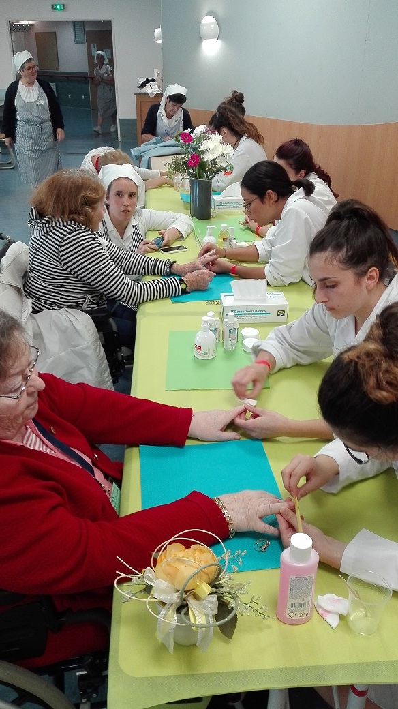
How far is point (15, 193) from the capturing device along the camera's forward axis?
7469 mm

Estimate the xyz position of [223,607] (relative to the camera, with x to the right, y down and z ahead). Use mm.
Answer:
(43, 437, 927)

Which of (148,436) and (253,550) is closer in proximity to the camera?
(253,550)

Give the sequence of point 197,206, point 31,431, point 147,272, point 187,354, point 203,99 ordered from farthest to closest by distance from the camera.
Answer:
point 203,99 > point 197,206 > point 147,272 > point 187,354 > point 31,431

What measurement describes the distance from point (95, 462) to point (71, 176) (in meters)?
1.32

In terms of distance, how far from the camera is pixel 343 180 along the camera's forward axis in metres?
4.62

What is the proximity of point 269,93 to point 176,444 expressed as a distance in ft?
17.8

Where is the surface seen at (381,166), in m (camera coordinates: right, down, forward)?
(1.35, -1.39, 3.97)

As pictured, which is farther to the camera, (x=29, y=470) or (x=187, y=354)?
(x=187, y=354)

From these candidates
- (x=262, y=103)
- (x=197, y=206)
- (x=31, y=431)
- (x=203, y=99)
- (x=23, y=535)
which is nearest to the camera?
(x=23, y=535)

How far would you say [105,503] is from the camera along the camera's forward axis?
127 centimetres

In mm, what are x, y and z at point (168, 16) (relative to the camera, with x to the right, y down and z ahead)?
(-426, -4759, 7559)

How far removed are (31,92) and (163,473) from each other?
539cm

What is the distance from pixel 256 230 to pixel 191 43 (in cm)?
528

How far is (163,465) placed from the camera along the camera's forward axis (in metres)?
1.43

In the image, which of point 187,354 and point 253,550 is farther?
point 187,354

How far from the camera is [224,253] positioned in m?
2.83

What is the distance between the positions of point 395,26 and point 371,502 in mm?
3641

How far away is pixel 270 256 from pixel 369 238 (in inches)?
43.0

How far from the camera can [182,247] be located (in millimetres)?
3078

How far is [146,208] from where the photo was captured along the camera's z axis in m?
3.99

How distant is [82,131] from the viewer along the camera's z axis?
12688 mm

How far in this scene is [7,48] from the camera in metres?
10.9
